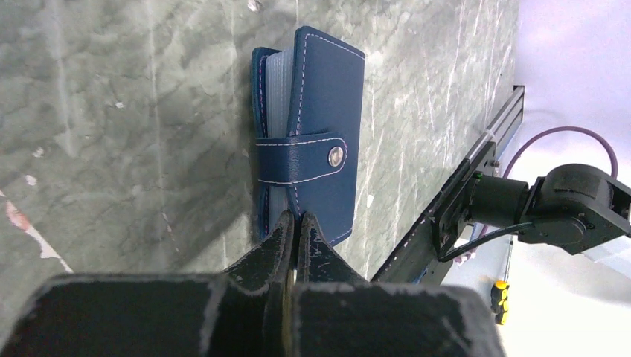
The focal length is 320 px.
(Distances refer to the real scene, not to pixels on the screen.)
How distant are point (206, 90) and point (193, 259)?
0.253 feet

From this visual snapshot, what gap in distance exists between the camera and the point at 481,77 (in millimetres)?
401

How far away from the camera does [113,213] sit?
0.120m

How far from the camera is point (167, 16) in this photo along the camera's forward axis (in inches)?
4.77

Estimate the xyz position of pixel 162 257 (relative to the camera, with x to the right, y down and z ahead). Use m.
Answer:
(-0.066, 0.033, 0.138)

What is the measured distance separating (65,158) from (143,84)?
37 millimetres

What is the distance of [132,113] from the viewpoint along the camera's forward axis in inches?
4.68

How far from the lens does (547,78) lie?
54.1 centimetres

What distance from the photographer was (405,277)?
0.332 metres

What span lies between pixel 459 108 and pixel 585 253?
0.200 m

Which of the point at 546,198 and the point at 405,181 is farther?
the point at 546,198

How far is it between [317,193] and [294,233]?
3.2 centimetres

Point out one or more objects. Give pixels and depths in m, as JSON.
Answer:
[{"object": "silver snap stud", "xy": [336, 155], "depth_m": 0.154}]

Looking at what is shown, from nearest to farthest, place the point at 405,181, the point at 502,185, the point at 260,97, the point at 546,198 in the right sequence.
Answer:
the point at 260,97 < the point at 405,181 < the point at 546,198 < the point at 502,185

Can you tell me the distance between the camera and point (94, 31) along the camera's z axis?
10.6cm

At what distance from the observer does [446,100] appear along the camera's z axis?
331mm

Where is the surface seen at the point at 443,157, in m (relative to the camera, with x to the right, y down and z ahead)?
(0.142, -0.026, 0.353)

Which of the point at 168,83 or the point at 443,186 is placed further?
the point at 443,186
